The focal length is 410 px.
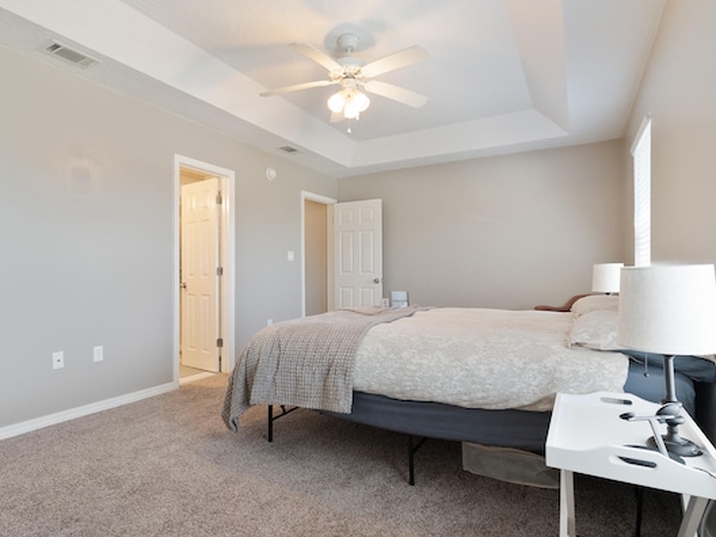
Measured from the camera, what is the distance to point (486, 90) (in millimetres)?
3916

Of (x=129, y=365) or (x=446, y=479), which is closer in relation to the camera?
(x=446, y=479)

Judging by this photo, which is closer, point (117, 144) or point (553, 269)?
point (117, 144)

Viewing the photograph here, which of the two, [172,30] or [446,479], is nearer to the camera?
[446,479]

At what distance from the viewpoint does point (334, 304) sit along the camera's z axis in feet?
19.5

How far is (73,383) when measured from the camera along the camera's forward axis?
283 cm

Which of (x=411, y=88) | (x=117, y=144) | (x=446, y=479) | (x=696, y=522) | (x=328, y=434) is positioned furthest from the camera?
(x=411, y=88)

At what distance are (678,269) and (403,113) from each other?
12.2ft

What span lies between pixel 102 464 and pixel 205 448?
0.54 m

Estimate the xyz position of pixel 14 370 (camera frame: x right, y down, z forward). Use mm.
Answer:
(-2244, 668, 2511)

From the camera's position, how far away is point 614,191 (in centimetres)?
452

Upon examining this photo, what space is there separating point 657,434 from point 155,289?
11.2ft

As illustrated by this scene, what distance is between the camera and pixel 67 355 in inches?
110

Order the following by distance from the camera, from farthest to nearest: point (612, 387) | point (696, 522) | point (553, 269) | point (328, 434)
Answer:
point (553, 269) → point (328, 434) → point (612, 387) → point (696, 522)

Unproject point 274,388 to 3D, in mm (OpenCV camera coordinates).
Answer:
(-463, 662, 2211)

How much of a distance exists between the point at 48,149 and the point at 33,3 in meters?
0.88

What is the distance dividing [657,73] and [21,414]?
14.9 ft

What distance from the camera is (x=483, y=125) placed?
4.67m

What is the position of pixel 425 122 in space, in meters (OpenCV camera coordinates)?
(0.76, -1.66, 4.75)

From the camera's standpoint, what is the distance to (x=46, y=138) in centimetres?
269

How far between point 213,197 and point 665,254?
12.3 ft

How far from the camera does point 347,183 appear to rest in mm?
5959

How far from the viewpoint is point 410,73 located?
356cm
